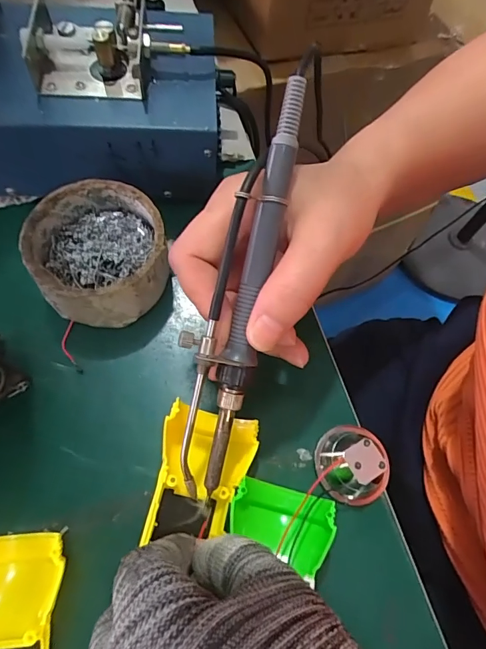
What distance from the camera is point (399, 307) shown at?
1190mm

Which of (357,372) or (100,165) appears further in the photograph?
(357,372)

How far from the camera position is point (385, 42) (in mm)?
523

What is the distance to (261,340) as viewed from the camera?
0.195m

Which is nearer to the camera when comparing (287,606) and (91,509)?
(287,606)

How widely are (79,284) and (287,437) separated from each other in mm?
161

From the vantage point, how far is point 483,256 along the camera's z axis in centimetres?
118.4

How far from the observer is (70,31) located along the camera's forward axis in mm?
274

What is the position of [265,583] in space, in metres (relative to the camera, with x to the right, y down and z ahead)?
(0.008, 0.094, 0.153)

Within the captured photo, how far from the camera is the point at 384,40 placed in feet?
1.709

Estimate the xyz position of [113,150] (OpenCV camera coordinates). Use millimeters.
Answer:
(-83, -112, 271)

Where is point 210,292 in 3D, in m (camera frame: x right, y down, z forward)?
(-0.016, -0.015, 0.202)

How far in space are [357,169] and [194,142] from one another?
10.5 centimetres

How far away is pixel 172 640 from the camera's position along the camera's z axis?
0.125 m

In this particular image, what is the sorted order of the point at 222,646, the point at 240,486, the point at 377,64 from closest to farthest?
the point at 222,646 < the point at 240,486 < the point at 377,64

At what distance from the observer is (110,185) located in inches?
10.69

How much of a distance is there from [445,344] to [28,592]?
347 mm

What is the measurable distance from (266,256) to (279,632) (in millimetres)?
159

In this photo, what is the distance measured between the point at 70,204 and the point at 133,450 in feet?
0.538

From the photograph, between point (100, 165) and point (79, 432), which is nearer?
point (79, 432)

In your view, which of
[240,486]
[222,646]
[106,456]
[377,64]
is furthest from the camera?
[377,64]

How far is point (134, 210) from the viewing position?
0.287m

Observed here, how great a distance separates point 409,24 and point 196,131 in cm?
41.6
